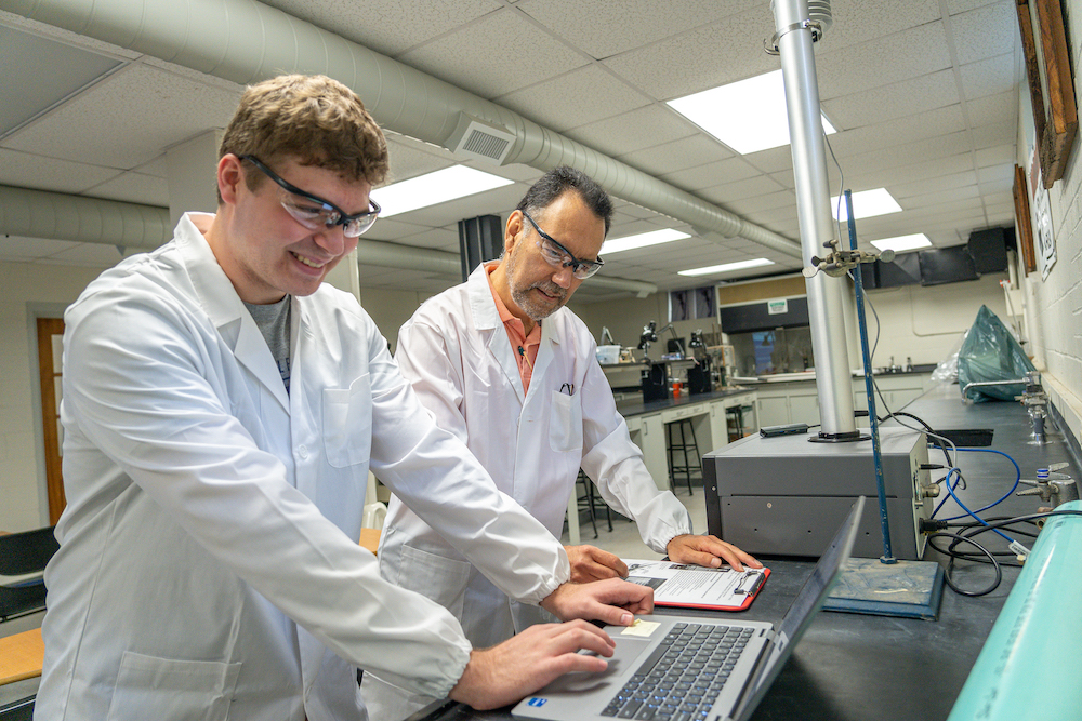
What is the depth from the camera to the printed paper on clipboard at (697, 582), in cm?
109.1
